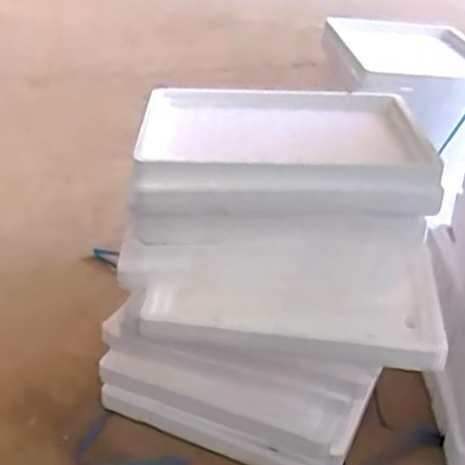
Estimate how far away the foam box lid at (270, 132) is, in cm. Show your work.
Opposite edges: (139, 130), (435, 150)
True size: about 39.0 cm
Apparent size = sqrt((435 - 139)^2 + (150 - 130)^2) = 297 px
Focal length: about 730 px
Depth = focal length * true size / apparent size = 730 * 39.0 / 297 = 95.9 cm
